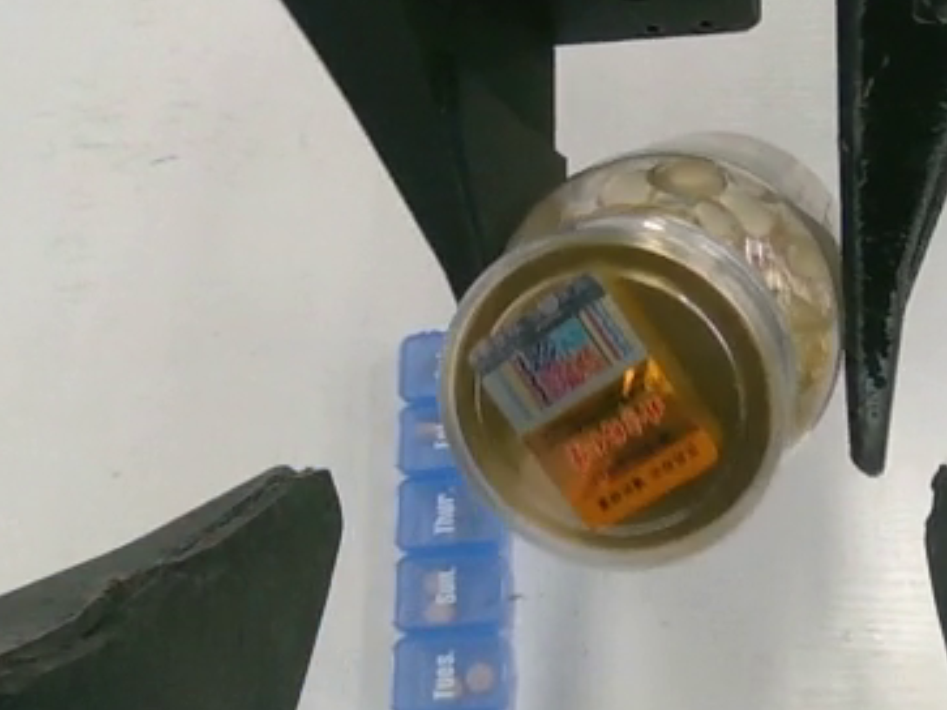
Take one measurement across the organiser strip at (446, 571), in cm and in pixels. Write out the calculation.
True size ≈ 4.1 cm
Opposite edges: (396, 570), (510, 574)
Apparent size = √((510 - 396)² + (574 - 570)²) = 114 px
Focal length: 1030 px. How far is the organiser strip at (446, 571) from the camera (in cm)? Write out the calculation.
Distance = focal length × true size / apparent size = 1030 × 4.1 / 114 = 37.0 cm
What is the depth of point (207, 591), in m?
0.11
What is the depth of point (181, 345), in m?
0.43
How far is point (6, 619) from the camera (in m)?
0.09
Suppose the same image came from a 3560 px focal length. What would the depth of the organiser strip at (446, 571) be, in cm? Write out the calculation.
Distance = focal length × true size / apparent size = 3560 × 4.1 / 114 = 128.0 cm
